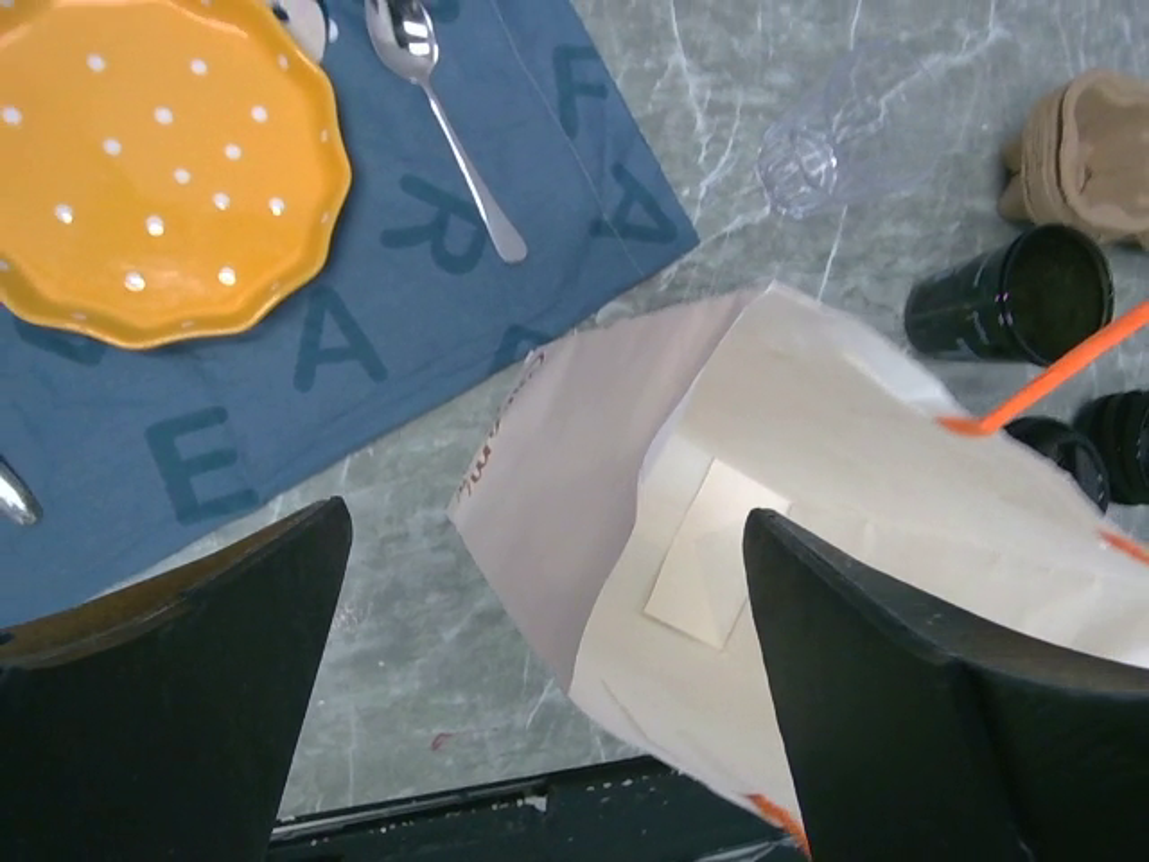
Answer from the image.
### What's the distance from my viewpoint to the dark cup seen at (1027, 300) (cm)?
approx. 43.2 cm

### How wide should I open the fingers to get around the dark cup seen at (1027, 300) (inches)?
approx. 2.9 in

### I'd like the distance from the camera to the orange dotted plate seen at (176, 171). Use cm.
approx. 36.2 cm

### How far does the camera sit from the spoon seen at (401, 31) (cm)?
approx. 38.6 cm

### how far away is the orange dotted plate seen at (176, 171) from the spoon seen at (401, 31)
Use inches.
approx. 5.6 in

